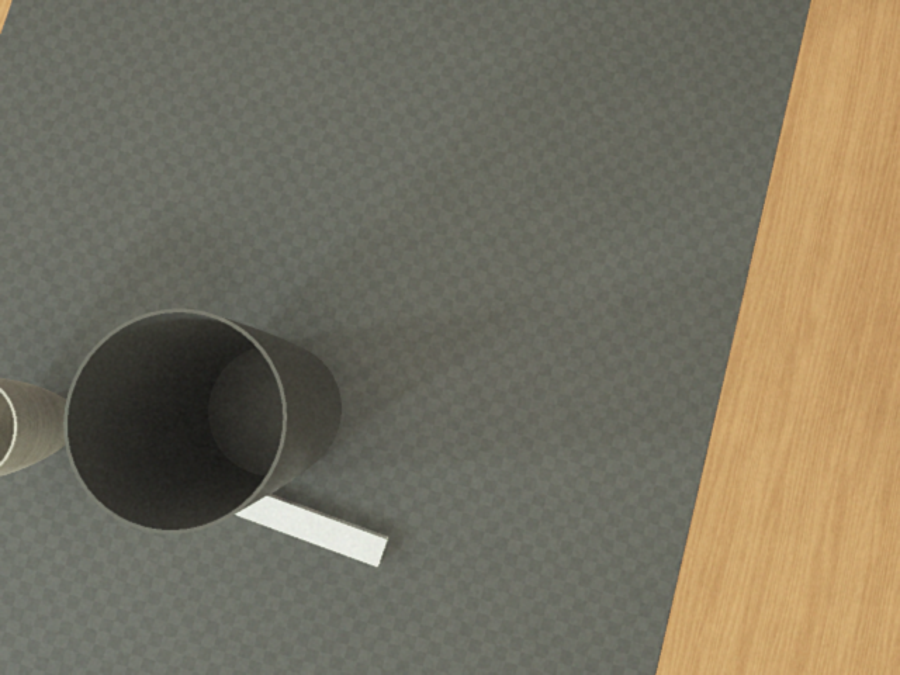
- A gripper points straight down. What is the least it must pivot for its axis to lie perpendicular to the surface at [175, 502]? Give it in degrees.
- Approx. 90°
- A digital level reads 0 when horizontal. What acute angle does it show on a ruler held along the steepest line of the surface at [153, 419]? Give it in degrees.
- Approx. 89°
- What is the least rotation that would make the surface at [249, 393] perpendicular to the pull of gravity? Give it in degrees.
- Approx. 0°
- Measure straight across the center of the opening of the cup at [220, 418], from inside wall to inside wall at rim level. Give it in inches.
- Approx. 3.6 inches
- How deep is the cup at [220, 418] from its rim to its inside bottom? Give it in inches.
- Approx. 5.6 inches
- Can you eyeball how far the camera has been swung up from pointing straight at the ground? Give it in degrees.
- Approx. 5°
